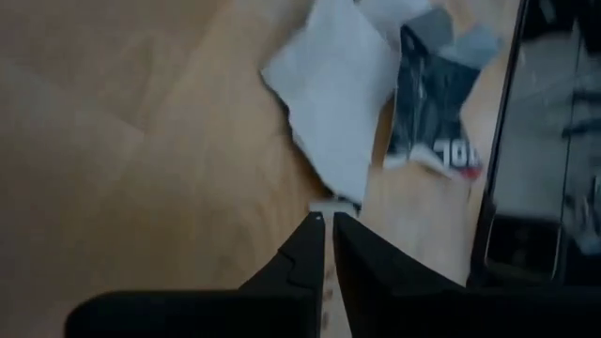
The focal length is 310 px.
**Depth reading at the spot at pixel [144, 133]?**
The spot at pixel [144, 133] lies at roughly 0.095 m from the camera.

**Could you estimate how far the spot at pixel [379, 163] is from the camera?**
The distance from the camera to the spot at pixel [379, 163] comes out to 0.164 m.

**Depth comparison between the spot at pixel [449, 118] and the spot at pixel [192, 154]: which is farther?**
Of the spot at pixel [449, 118] and the spot at pixel [192, 154], the one sitting further away is the spot at pixel [449, 118].

